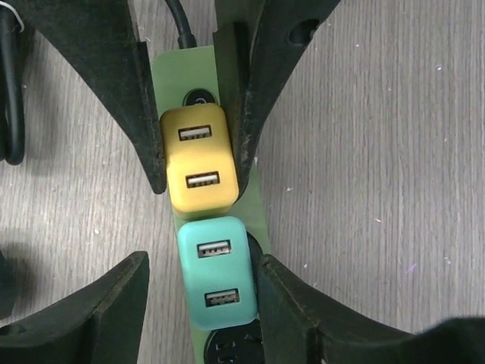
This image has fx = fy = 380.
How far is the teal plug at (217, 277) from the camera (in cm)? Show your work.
Actual size ≈ 4.0 cm
Edge pixels: (208, 219), (226, 327)
Apparent size = √((226 − 208)² + (327 − 219)²) = 109 px
Distance = focal length × actual size ÷ apparent size = 380 × 4.0 ÷ 109 = 13.9 cm
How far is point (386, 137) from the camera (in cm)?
22.6
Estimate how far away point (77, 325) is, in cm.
7.7
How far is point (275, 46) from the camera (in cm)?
9.6
